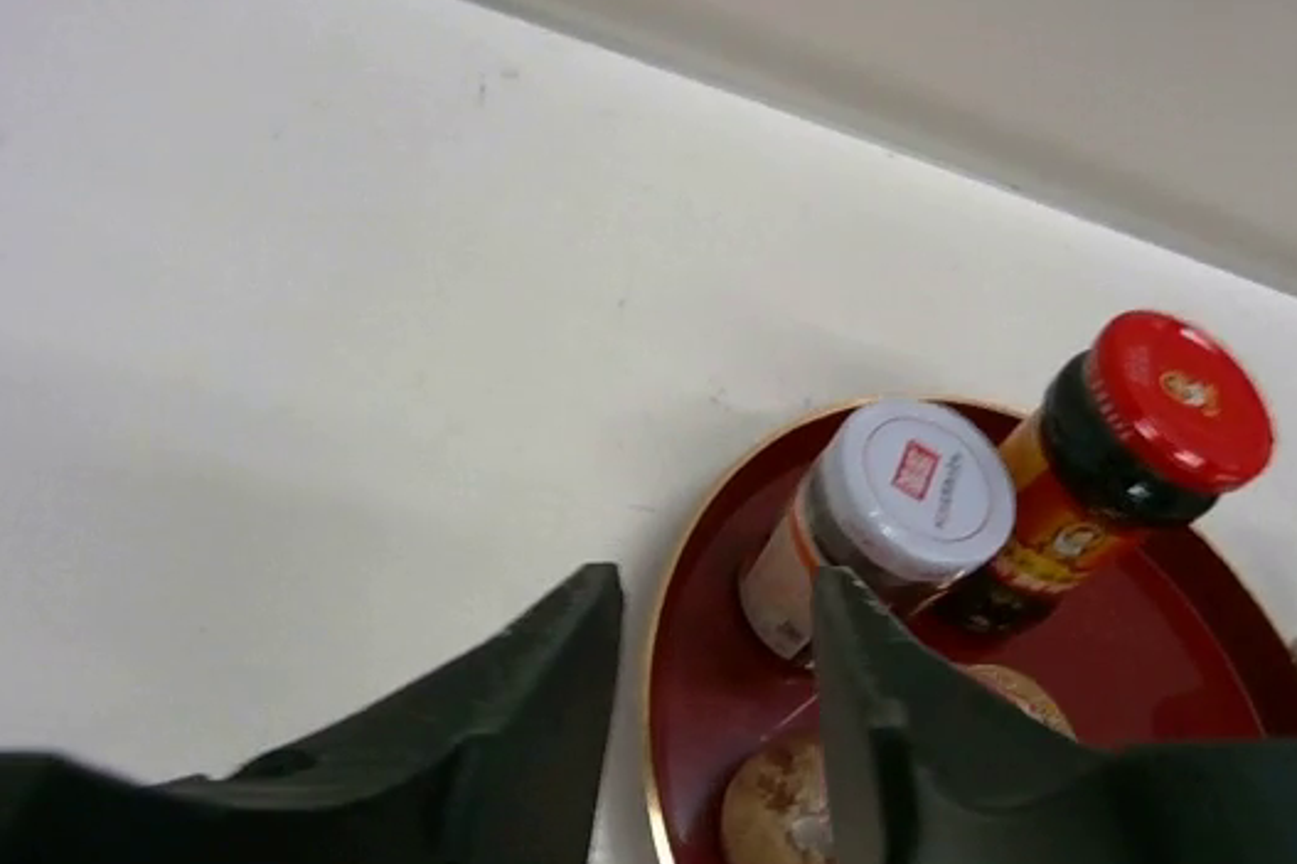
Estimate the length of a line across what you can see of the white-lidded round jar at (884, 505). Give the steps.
Physical size ≈ 10.1 cm
Endpoints: (741, 578), (994, 451)
Size in pixels = √((994 - 741)² + (578 - 451)²) = 283 px
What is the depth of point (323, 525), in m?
0.32
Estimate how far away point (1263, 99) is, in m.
0.54
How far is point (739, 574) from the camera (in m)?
0.36
